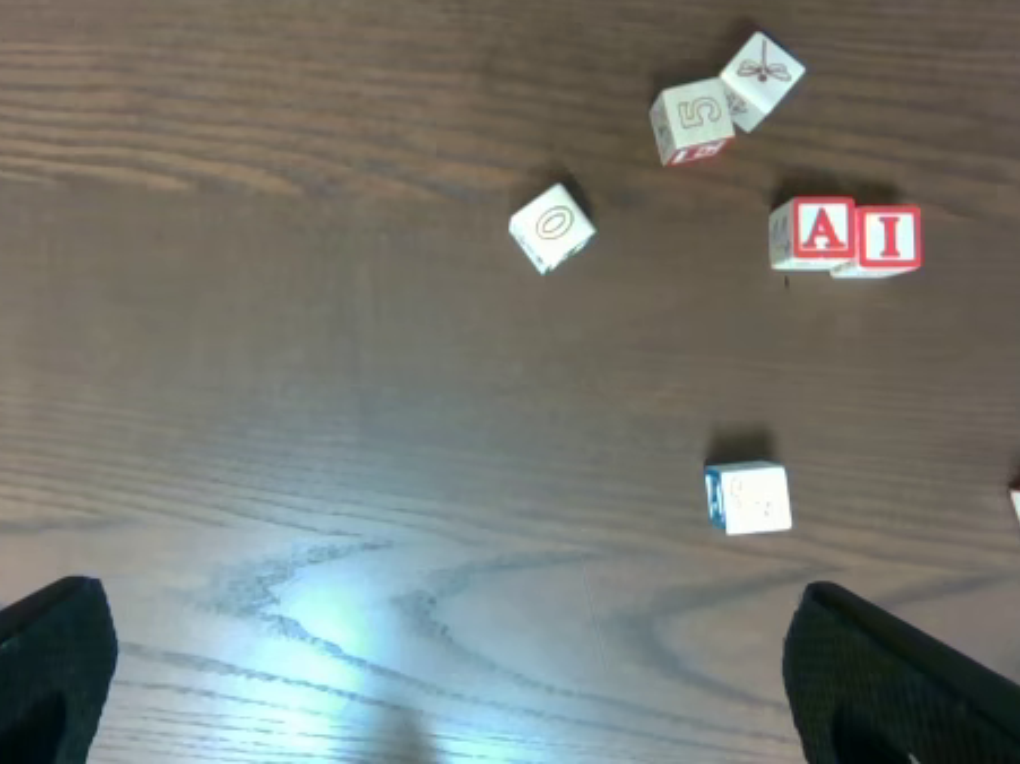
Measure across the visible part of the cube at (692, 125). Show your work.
Actual size ≈ 3.5 cm
Endpoints: (683, 87), (701, 157)
Size in the image = √((701 − 683)² + (157 − 87)²) = 72 px
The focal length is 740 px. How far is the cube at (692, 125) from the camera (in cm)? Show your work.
Distance from the camera = focal length × actual size ÷ size in the image = 740 × 3.5 ÷ 72 = 36.0 cm
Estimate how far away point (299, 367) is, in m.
0.392
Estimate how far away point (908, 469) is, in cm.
37.0
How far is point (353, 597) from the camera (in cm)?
38.5
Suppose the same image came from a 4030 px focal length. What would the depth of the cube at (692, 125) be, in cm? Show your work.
Distance from the camera = focal length × actual size ÷ size in the image = 4030 × 3.5 ÷ 72 = 195.9 cm
